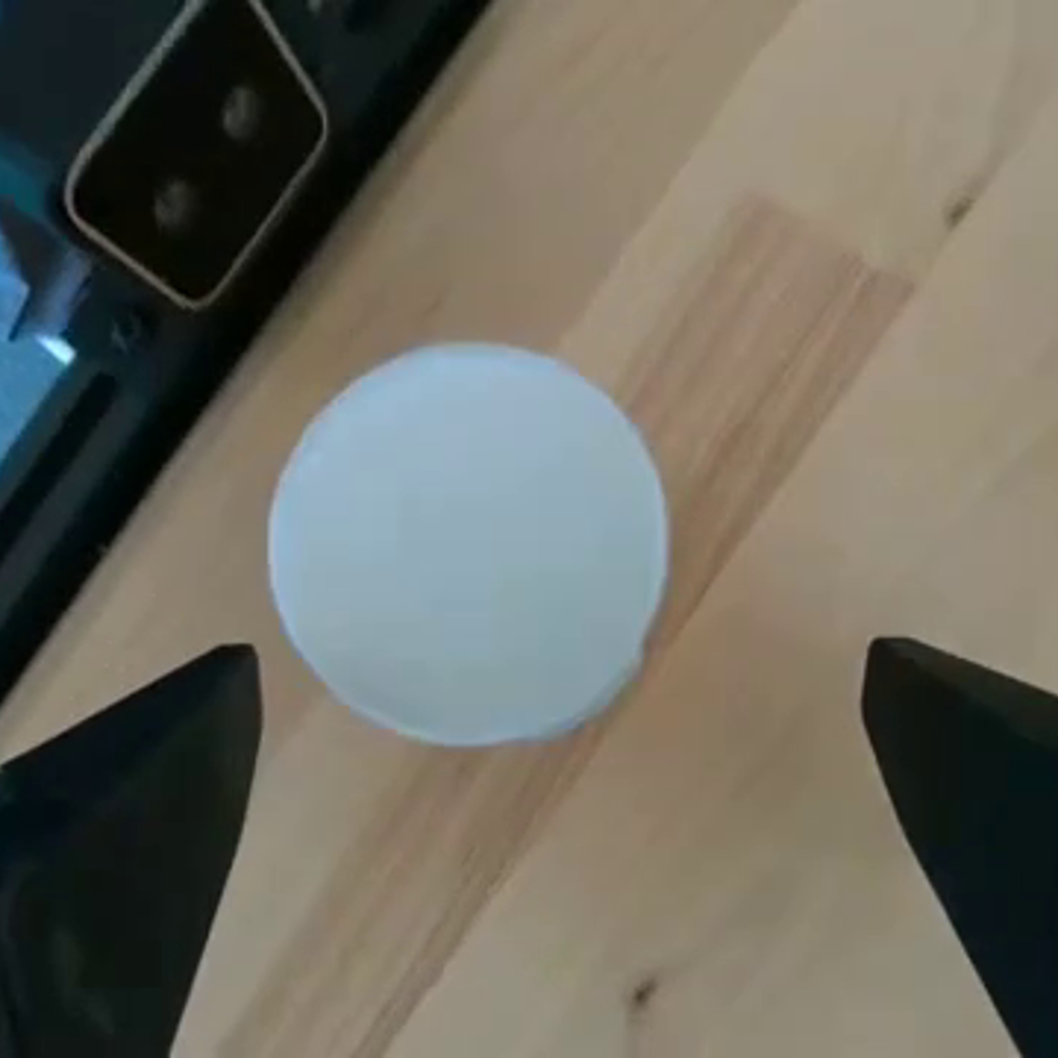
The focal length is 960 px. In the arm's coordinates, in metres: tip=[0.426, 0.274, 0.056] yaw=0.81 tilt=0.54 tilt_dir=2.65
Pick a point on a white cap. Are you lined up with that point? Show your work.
White cap: pixel (468, 515)
Going straight down, the gripper lands at: (579, 690)
Error right in the image ≈ -0.012 m
Error up in the image ≈ 0.019 m
Image right, in the arm's axes = (cos(yaw), sin(yaw)) = (cos(0.81), sin(0.81)) = (0.689, 0.724)
Image up, in the arm's axes = (-sin(yaw), cos(yaw)) = (-0.724, 0.689)
Move = error right · image right + error up · image up = -0.012 · (0.689, 0.724) + 0.019 · (-0.724, 0.689) = (-0.022, 0.004) m
Goal = tip + move = (0.426, 0.274) + (-0.022, 0.004) = (0.404, 0.278) m
Distance to move = √((-0.022)² + 0.004²) = 0.022 m
Lined up (within 0.02 m)? 0.022 ≥ 0.02, so no
